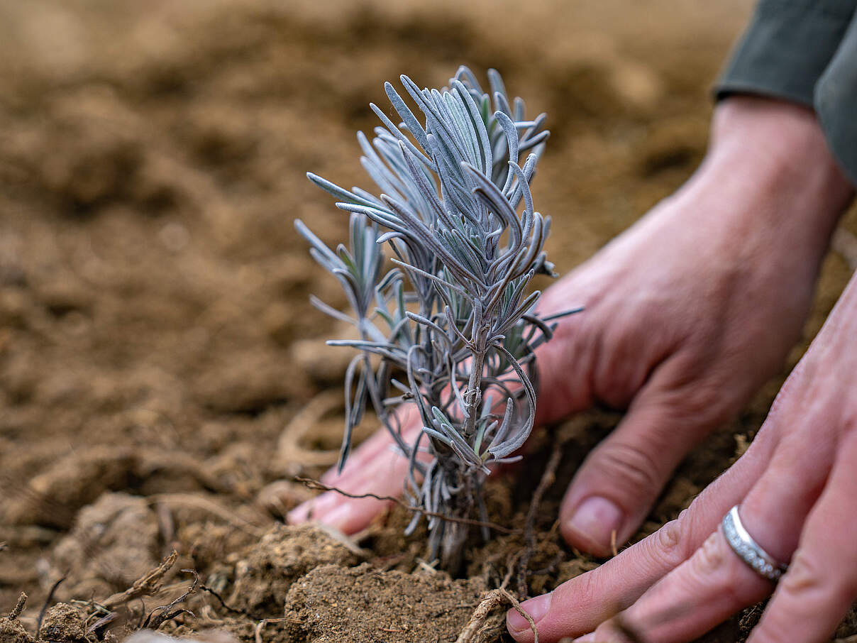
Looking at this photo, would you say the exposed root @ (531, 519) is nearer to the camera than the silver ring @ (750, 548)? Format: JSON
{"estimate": false}
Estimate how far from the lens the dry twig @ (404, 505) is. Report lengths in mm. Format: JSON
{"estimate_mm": 253}
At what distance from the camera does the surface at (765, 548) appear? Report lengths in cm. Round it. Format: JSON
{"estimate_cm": 21}
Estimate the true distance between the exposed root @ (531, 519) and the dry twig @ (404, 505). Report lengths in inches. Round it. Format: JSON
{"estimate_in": 2}
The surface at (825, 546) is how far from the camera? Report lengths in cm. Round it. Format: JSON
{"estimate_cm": 20}
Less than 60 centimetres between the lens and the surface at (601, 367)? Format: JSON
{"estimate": true}
